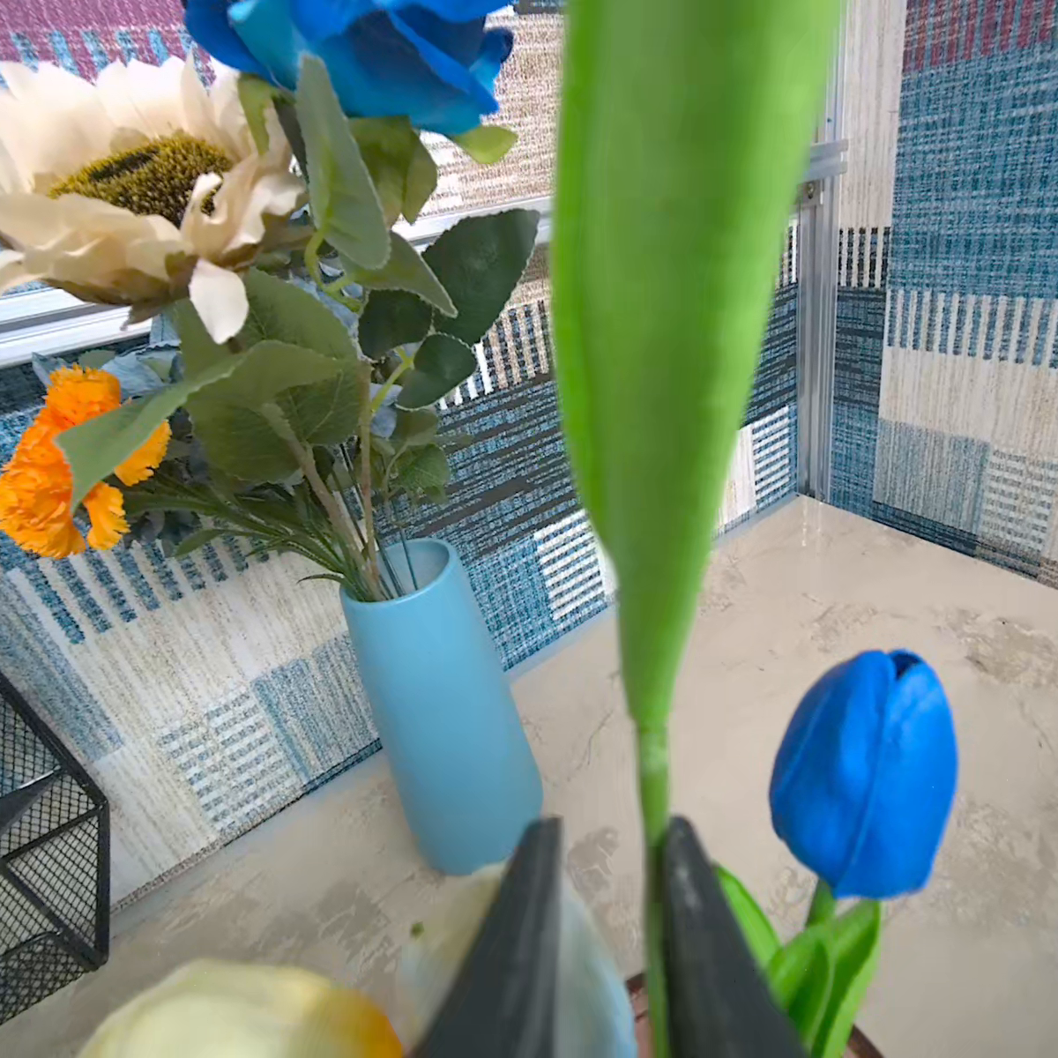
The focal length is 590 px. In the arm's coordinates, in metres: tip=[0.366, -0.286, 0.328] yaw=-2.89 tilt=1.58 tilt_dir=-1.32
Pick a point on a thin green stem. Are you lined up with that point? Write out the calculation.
Thin green stem: pixel (820, 912)
Where the gripper would land if it went straight down: below the image
Error right in the image ≈ 0.039 m
Error up in the image ≈ 0.012 m
Image right, in the arm's axes = (cos(yaw), sin(yaw)) = (cos(-2.89), sin(-2.89)) = (-0.969, -0.249)
Image up, in the arm's axes = (-sin(yaw), cos(yaw)) = (0.249, -0.969)
Move = error right × image right + error up × image up = 0.039 × (-0.969, -0.249) + 0.012 × (0.249, -0.969) = (-0.035, -0.021) m
Goal = tip + move = (0.366, -0.286) + (-0.035, -0.021) = (0.331, -0.307) m
Distance to move = √((-0.035)² + (-0.021)²) = 0.041 m
Lined up (within 0.02 m)? 0.041 ≥ 0.02, so no
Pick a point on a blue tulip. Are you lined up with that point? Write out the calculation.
Blue tulip: pixel (867, 758)
Where the gripper would land if it went straight down: below the image
Error right in the image ≈ 0.048 m
Error up in the image ≈ 0.014 m
Image right, in the arm's axes = (cos(yaw), sin(yaw)) = (cos(-2.89), sin(-2.89)) = (-0.969, -0.249)
Image up, in the arm's axes = (-sin(yaw), cos(yaw)) = (0.249, -0.969)
Move = error right × image right + error up × image up = 0.048 × (-0.969, -0.249) + 0.014 × (0.249, -0.969) = (-0.043, -0.026) m
Goal = tip + move = (0.366, -0.286) + (-0.043, -0.026) = (0.323, -0.312) m
Distance to move = √((-0.043)² + (-0.026)²) = 0.050 m
Lined up (within 0.02 m)? 0.050 ≥ 0.02, so no
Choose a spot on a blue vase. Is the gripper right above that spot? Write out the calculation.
Blue vase: pixel (432, 674)
Where the gripper would land if it went straight down: below the image
Error right in the image ≈ -0.121 m
Error up in the image ≈ 0.216 m
Image right, in the arm's axes = (cos(yaw), sin(yaw)) = (cos(-2.89), sin(-2.89)) = (-0.969, -0.249)
Image up, in the arm's axes = (-sin(yaw), cos(yaw)) = (0.249, -0.969)
Move = error right × image right + error up × image up = -0.121 × (-0.969, -0.249) + 0.216 × (0.249, -0.969) = (0.171, -0.179) m
Goal = tip + move = (0.366, -0.286) + (0.171, -0.179) = (0.537, -0.465) m
Distance to move = √(0.171² + (-0.179)²) = 0.248 m
Lined up (within 0.02 m)? 0.248 ≥ 0.02, so no
